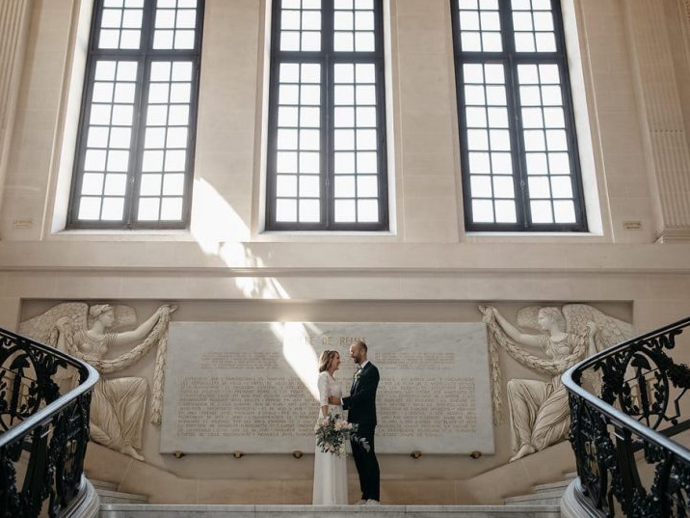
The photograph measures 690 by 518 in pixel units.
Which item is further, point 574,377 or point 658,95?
point 658,95

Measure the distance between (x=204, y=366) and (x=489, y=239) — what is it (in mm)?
4388

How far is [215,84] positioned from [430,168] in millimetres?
3479

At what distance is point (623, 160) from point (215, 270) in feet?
20.2

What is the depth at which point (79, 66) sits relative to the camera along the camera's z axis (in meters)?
12.2

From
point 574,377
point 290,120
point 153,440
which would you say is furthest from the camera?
point 290,120

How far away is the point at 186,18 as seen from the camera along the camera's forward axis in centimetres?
1270

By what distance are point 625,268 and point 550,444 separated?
8.75ft

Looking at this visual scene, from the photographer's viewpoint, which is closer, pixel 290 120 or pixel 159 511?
pixel 159 511

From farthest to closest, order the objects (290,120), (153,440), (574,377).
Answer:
(290,120)
(153,440)
(574,377)

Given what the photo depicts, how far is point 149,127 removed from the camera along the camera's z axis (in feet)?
39.3

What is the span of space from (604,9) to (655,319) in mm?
5132

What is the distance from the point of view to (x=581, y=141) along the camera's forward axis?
11935 mm

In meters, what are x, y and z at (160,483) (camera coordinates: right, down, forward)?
(-2.32, 2.83, 9.73)

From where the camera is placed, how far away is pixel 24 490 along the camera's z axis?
5110 mm

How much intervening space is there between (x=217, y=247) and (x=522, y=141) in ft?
16.5

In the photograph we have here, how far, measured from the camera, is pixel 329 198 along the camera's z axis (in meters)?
11.7

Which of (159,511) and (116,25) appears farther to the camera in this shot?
(116,25)

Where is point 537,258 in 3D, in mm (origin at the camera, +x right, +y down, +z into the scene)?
(2673, -13, 10760)

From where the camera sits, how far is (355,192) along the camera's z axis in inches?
464

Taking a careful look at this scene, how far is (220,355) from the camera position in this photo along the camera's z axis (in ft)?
33.8

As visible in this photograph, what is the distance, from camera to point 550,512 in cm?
662

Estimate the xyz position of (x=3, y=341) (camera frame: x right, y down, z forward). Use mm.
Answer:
(-3438, 834, 7769)
